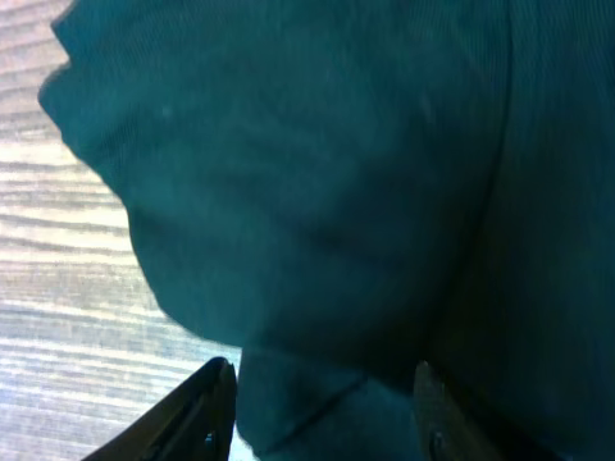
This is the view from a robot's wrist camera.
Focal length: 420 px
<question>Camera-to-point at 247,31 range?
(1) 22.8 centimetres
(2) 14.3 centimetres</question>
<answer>(2) 14.3 centimetres</answer>
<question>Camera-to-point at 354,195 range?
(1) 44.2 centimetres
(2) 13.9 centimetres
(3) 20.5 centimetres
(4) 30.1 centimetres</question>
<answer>(2) 13.9 centimetres</answer>
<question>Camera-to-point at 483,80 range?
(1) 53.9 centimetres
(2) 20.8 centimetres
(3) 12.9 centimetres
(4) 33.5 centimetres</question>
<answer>(3) 12.9 centimetres</answer>
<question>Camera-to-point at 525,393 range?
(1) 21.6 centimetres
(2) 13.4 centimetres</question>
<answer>(2) 13.4 centimetres</answer>
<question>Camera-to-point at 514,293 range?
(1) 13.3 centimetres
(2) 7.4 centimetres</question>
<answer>(1) 13.3 centimetres</answer>
